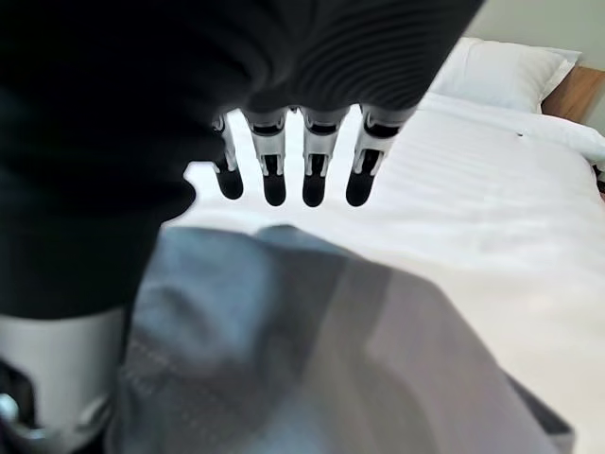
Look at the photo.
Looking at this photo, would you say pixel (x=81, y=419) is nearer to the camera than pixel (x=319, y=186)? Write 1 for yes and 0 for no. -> 1
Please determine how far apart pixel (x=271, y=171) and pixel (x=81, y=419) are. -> 135 mm.
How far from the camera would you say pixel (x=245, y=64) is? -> 61 mm.
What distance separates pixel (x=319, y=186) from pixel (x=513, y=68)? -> 1196 mm.
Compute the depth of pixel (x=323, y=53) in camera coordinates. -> 75 mm.
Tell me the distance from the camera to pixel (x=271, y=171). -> 171 mm.
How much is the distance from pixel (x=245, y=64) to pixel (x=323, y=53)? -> 25 mm.
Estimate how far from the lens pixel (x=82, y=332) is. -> 68 mm.
